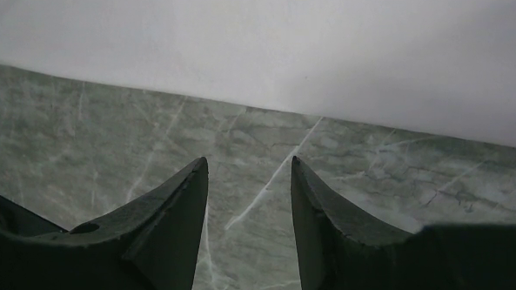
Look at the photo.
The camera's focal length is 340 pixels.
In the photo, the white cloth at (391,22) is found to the right of the gripper.
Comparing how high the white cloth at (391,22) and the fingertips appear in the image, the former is higher.
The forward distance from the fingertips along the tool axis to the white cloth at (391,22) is 2.3 inches.
